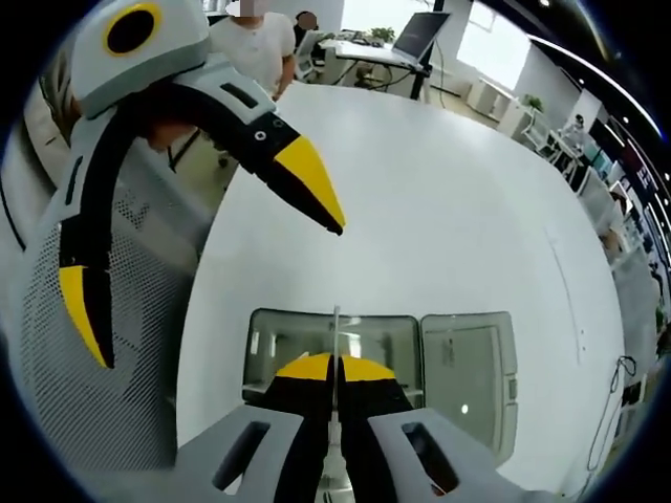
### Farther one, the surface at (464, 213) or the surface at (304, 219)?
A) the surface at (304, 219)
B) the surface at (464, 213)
B) the surface at (464, 213)

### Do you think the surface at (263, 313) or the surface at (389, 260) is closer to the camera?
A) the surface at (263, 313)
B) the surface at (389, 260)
A) the surface at (263, 313)

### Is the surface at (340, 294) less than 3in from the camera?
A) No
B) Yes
A) No

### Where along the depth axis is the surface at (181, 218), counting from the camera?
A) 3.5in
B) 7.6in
B) 7.6in

